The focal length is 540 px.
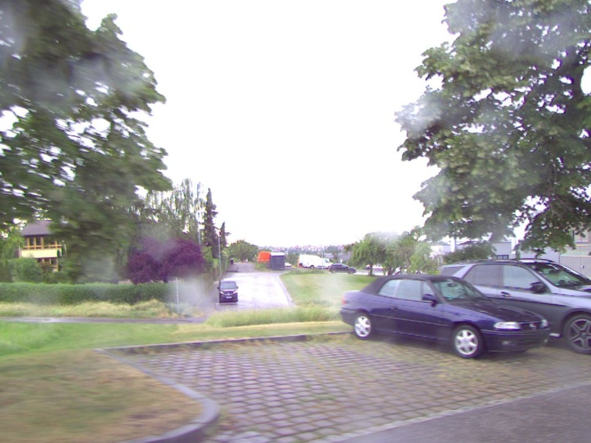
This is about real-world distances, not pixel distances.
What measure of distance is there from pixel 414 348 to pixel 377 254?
57.8 metres

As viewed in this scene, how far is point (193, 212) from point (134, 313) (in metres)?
18.7

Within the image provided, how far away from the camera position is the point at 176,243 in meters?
47.0

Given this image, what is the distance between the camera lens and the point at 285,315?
23.2 m

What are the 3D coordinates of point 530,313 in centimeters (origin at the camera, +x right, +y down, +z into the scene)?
(402, 154, 955)

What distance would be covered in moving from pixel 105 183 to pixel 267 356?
12.2 ft

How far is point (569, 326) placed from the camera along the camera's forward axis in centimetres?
1059

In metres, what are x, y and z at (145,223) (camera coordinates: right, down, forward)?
(-15.04, 0.22, 52.85)

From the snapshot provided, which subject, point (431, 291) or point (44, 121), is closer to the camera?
point (44, 121)

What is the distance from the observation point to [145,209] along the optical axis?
50.8 metres

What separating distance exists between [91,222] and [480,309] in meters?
6.50

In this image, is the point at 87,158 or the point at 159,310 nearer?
the point at 87,158

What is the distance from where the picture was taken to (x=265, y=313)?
903 inches

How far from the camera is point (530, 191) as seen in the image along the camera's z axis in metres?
13.5

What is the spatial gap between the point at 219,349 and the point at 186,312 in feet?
98.4

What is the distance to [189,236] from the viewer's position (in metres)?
52.7

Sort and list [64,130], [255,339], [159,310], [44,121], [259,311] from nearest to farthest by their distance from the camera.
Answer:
[44,121] → [64,130] → [255,339] → [259,311] → [159,310]

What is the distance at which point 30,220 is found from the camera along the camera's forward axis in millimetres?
4977

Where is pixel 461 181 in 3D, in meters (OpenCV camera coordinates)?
(3.49, -0.80, 11.88)

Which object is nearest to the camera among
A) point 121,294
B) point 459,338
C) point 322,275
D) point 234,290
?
point 459,338

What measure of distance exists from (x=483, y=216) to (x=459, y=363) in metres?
4.29

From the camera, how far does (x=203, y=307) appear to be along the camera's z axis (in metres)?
43.7

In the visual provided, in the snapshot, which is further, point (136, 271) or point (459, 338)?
point (136, 271)
